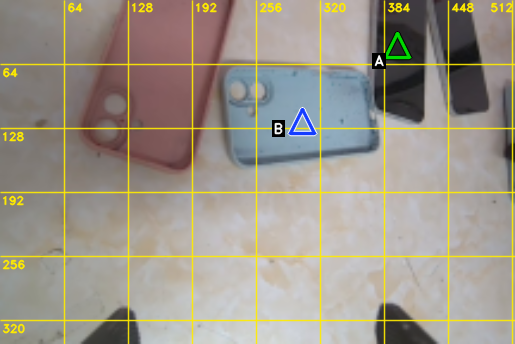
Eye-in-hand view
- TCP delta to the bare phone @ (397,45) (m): right by 0.152, up by 0.054, forward by 0.255
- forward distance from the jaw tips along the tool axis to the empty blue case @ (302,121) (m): 0.175
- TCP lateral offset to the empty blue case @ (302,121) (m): right by 0.044
